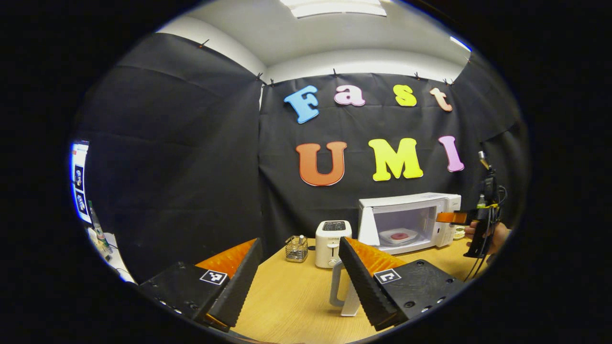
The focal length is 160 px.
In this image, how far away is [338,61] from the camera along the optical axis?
106.5 cm

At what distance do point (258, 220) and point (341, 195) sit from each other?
0.565 meters

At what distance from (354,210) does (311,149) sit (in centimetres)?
50.1

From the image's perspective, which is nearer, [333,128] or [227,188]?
[227,188]

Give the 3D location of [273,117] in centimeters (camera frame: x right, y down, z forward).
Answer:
(-22.2, -48.1, 104.9)

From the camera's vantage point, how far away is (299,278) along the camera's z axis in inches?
15.17

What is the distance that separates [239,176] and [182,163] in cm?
37.1

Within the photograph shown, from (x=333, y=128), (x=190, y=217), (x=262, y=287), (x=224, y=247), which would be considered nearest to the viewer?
(x=262, y=287)

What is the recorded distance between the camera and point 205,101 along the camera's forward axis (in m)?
0.625

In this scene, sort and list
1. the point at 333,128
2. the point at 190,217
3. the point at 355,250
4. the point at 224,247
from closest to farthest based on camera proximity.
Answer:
the point at 355,250 < the point at 190,217 < the point at 224,247 < the point at 333,128

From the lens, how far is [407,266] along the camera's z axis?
0.206ft

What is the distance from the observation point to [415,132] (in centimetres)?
78.6

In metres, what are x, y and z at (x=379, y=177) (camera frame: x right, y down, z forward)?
(0.450, 0.019, 0.823)

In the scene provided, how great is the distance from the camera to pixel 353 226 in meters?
0.831

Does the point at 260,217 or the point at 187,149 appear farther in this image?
the point at 260,217

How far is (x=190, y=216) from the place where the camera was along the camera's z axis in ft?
1.803

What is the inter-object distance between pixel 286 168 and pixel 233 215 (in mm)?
471

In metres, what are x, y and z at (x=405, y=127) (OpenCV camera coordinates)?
(0.678, -0.356, 0.812)

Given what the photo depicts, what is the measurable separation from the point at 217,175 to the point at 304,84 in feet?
3.315

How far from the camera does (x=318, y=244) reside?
45.5cm

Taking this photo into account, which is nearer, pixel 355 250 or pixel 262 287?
pixel 355 250

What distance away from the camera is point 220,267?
77 mm

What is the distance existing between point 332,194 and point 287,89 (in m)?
0.989
